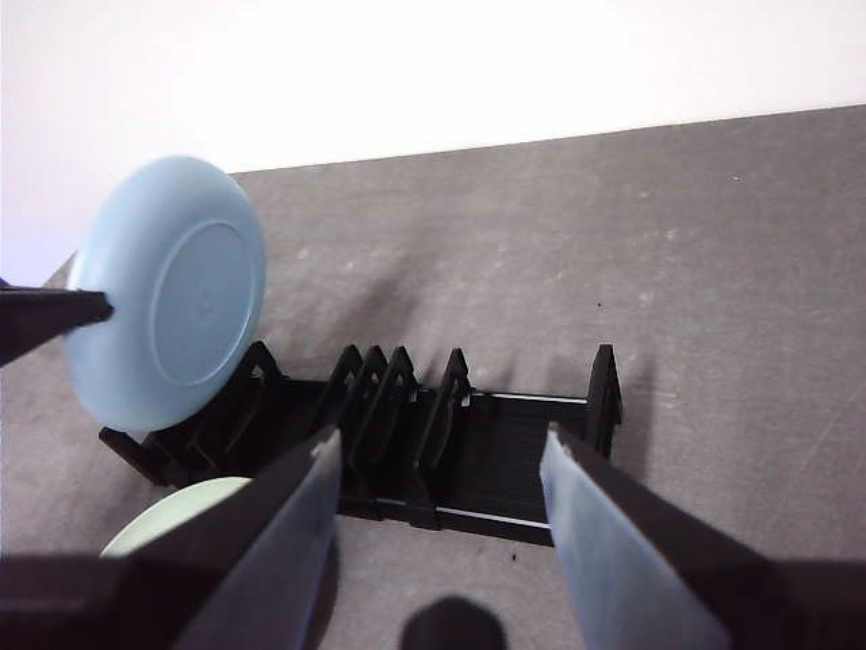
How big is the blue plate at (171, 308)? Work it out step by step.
True span: about 18.6 cm
Opposite edges: (120, 431), (205, 163)
Span in the image = sqrt((205 - 120)^2 + (431 - 163)^2) = 281 px
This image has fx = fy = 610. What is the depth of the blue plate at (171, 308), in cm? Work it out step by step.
Distance from the camera = focal length * true span / span in the image = 610 * 18.6 / 281 = 40.4 cm
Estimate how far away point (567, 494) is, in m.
0.110
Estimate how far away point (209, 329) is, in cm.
45.0
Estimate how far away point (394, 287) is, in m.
0.655
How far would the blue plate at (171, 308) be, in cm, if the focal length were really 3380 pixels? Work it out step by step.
Distance from the camera = focal length * true span / span in the image = 3380 * 18.6 / 281 = 223.7 cm
